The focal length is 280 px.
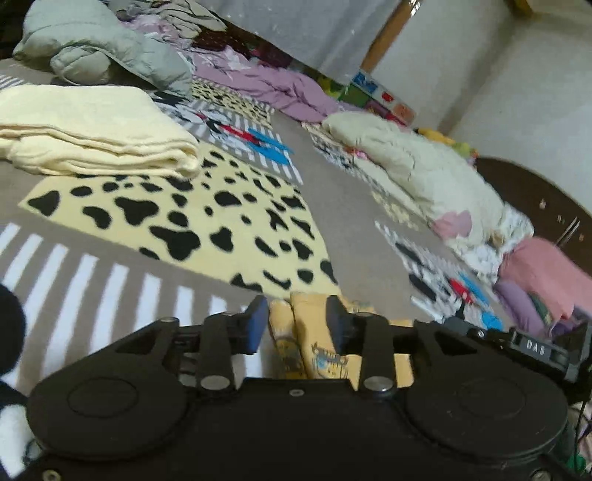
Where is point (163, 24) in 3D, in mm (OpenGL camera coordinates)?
(-539, 859, -761)

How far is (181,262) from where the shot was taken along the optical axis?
19.0 cm

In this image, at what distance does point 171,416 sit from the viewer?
0.146ft

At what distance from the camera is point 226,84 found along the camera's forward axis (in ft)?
2.920

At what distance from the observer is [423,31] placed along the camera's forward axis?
4.063 ft

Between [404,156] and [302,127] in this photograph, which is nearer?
[404,156]

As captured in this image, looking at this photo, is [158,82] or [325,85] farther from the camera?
[325,85]

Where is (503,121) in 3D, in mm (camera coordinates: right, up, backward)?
(1290, 733, -1259)

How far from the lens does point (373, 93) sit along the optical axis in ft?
4.791

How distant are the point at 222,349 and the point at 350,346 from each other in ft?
0.154

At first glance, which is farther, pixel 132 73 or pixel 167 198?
pixel 132 73

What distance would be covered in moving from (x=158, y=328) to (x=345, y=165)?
81.3cm

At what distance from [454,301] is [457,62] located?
1829 mm

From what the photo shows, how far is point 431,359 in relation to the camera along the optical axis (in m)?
0.066

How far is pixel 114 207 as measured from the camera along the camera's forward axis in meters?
0.190

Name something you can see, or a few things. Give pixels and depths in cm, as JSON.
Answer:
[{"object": "carpet", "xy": [344, 207], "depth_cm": 49.5}]

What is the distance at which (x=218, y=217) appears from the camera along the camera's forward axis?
25.6 centimetres

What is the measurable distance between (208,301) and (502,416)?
17.5cm
